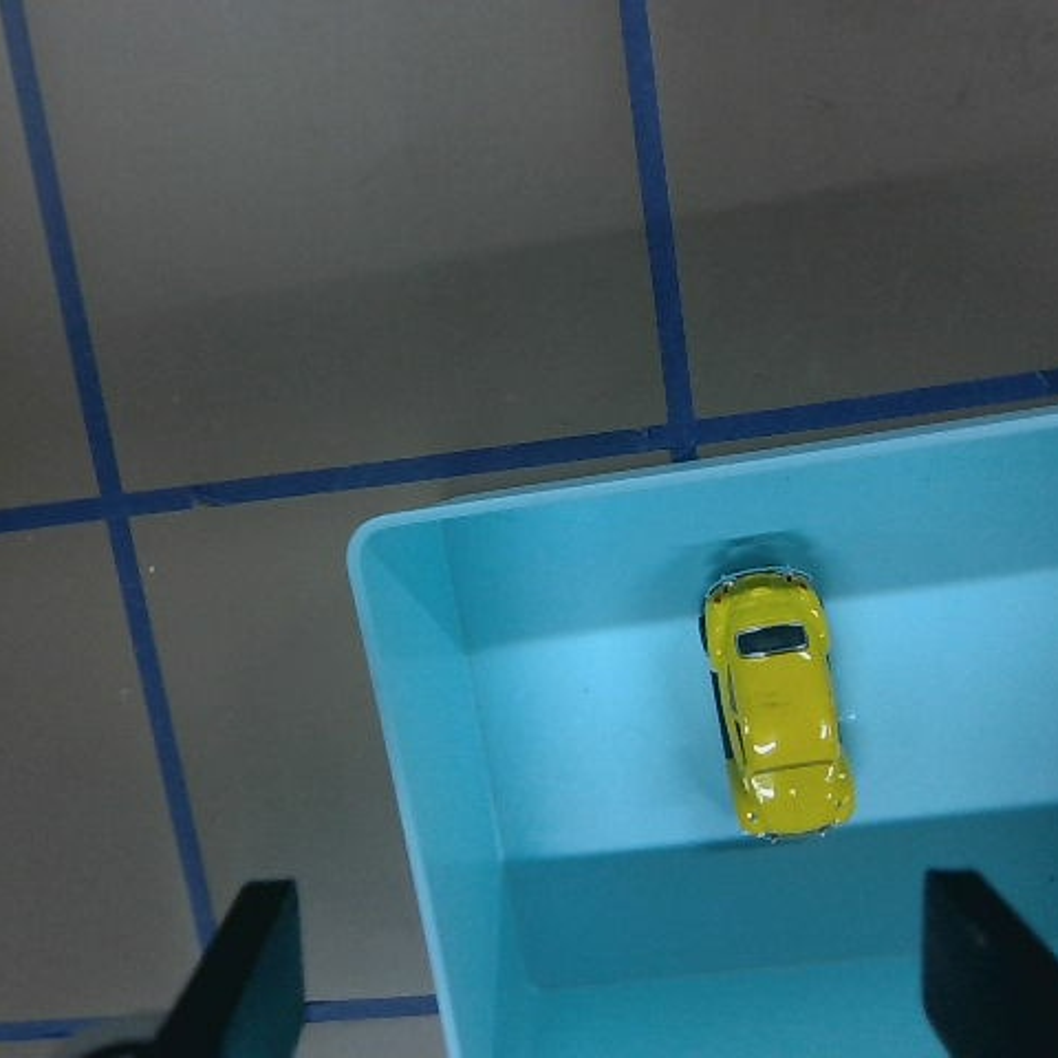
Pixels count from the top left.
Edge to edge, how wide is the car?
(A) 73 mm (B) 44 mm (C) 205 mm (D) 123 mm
(B)
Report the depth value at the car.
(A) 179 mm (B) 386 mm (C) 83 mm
(B)
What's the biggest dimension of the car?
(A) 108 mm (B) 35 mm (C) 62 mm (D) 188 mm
(A)
